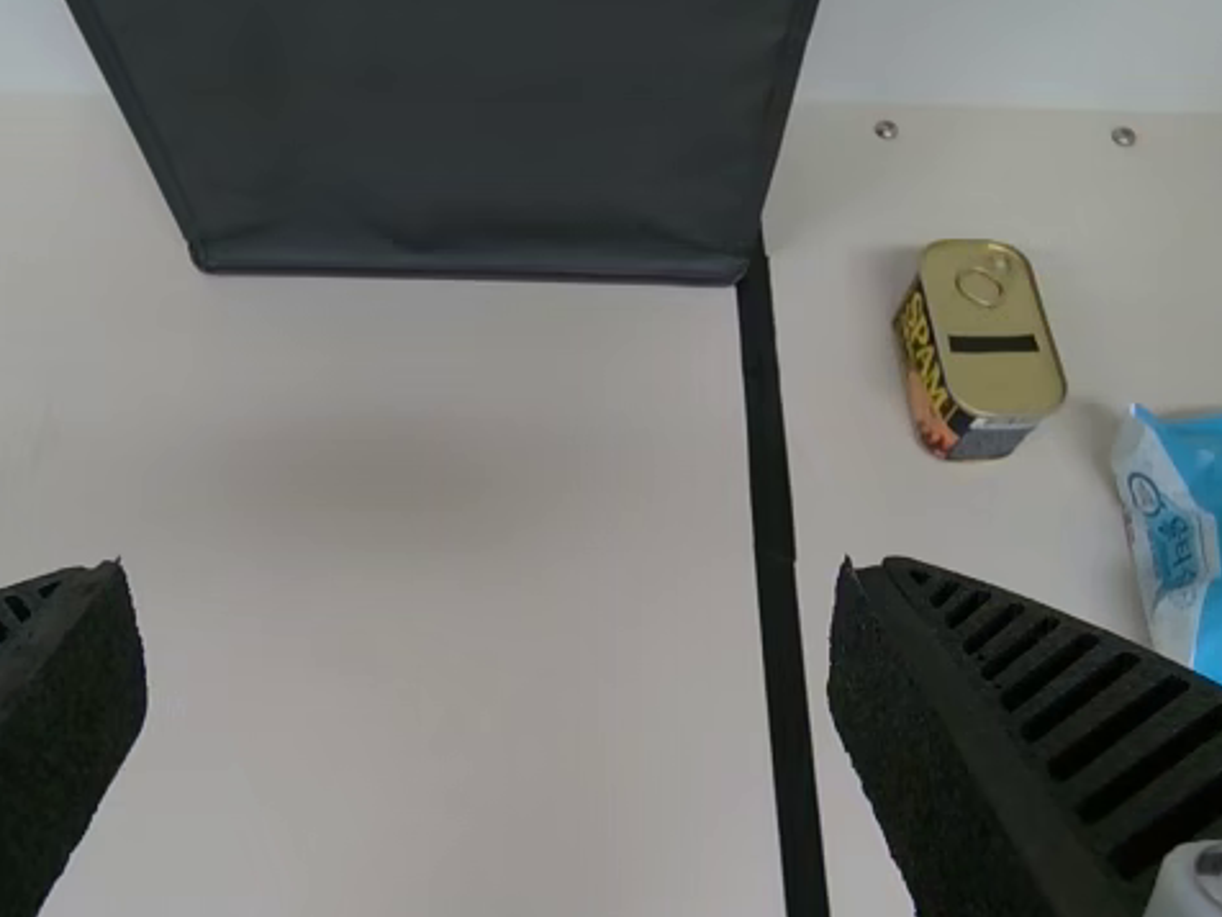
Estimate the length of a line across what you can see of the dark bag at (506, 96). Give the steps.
Real size ≈ 29.5 cm
Endpoints: (116, 96), (789, 96)
Apparent size = 789 - 116 = 673 px
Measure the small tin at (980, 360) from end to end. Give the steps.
Real size ≈ 11.0 cm
Endpoints: (959, 238), (998, 456)
Apparent size = √((998 - 959)² + (456 - 238)²) = 221 px
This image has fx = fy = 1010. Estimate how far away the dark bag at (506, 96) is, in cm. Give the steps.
Depth = focal length · real size / apparent size = 1010 · 29.5 / 673 = 44.3 cm
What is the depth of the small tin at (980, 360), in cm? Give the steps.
Depth = focal length · real size / apparent size = 1010 · 11.0 / 221 = 50.3 cm
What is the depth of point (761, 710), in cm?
44.3
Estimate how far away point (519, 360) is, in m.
0.519
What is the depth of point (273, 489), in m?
0.487
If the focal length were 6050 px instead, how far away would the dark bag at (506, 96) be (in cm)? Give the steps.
Depth = focal length · real size / apparent size = 6050 · 29.5 / 673 = 265.2 cm
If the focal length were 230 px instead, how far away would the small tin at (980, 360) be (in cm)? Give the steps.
Depth = focal length · real size / apparent size = 230 · 11.0 / 221 = 11.4 cm
